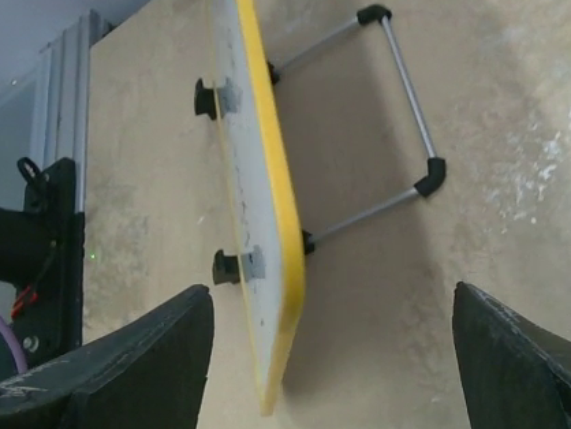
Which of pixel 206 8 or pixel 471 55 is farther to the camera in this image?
pixel 206 8

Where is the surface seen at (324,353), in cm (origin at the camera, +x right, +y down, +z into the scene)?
(2.4, 8.4, 32.3)

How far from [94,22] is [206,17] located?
205 millimetres

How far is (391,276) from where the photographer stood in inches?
12.30

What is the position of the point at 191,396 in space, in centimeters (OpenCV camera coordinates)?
(-2.2, 4.3, 12.7)

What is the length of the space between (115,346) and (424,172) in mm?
255

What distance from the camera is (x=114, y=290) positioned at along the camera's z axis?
46.3 cm

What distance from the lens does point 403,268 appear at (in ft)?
1.02

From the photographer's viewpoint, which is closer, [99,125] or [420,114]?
[420,114]

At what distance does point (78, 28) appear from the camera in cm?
65.5

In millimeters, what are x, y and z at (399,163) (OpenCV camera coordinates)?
(72, -32, 335)

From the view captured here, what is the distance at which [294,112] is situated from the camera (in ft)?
1.33

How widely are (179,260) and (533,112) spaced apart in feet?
0.90

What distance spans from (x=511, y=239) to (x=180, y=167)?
0.931 ft

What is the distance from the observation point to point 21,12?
2.098 feet

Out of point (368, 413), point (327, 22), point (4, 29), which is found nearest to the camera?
point (368, 413)

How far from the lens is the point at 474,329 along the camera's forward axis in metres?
0.12

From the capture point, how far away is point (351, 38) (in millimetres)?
396

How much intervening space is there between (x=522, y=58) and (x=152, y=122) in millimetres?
331

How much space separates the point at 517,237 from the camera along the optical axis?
276 millimetres

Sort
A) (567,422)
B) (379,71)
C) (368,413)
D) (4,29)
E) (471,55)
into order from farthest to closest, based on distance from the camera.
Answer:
(4,29)
(379,71)
(471,55)
(368,413)
(567,422)

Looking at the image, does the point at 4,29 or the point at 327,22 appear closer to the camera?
the point at 327,22

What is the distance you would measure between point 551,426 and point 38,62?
2.392ft
